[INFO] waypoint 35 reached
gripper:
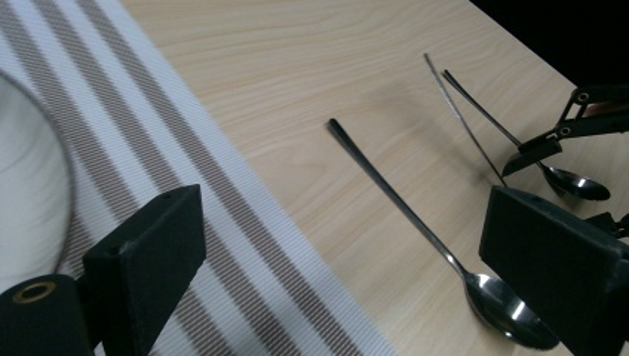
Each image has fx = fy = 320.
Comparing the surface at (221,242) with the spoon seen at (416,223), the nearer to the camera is the surface at (221,242).
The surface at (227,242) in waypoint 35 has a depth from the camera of 6.2 in.
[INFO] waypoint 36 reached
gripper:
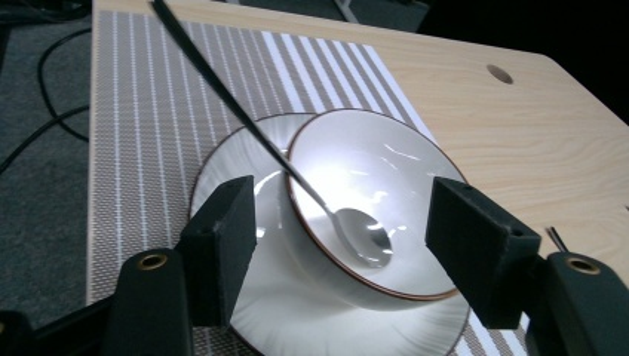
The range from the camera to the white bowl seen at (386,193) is 8.0 in.
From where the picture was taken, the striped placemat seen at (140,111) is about 9.3 in away.
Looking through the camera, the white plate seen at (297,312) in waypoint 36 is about 6.9 in away.
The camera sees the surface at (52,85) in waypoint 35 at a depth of 6.8 in.
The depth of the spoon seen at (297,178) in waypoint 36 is 5.9 in.
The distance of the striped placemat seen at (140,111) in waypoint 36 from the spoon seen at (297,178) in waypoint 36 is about 6.1 in.
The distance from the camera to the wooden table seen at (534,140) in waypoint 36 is 16.5 in.
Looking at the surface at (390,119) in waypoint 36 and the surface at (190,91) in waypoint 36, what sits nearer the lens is the surface at (390,119) in waypoint 36.
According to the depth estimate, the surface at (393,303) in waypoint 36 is 5.5 in from the camera.
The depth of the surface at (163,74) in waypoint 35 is 7.9 in.
